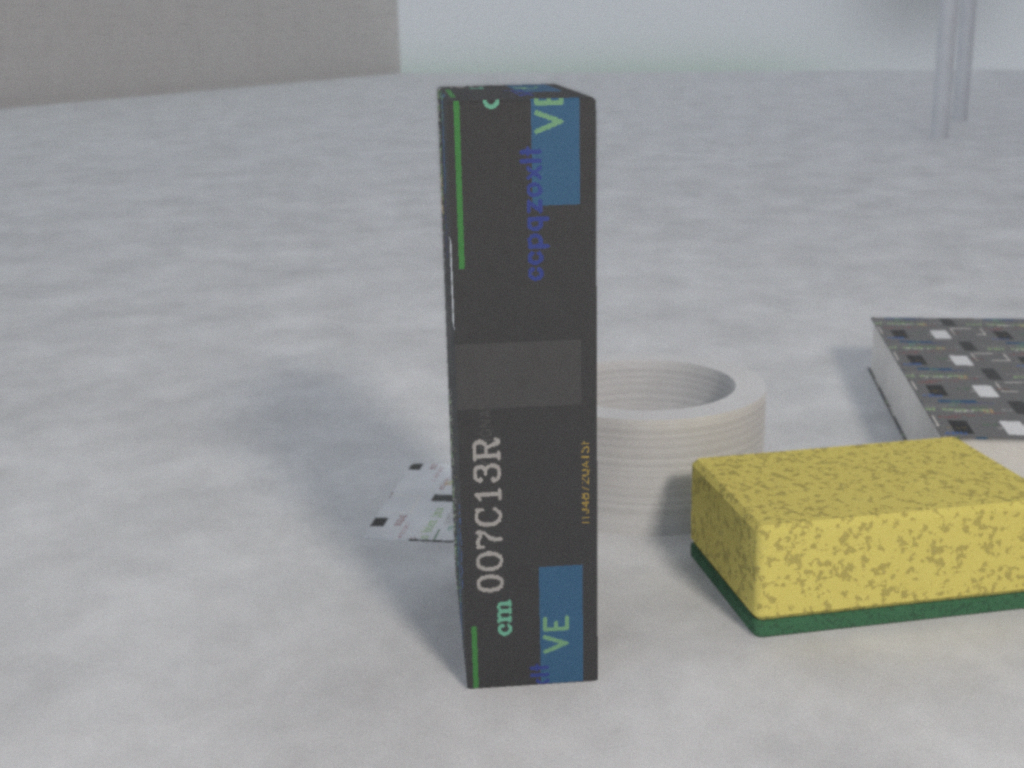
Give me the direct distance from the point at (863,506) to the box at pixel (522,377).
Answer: 0.133 metres
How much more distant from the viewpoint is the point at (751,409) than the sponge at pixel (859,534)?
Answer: 0.091 metres
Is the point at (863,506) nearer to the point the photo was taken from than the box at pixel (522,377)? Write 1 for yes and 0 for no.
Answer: 0
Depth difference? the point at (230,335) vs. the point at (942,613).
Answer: 0.408 metres
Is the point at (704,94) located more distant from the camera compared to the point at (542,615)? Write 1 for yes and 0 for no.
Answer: 1
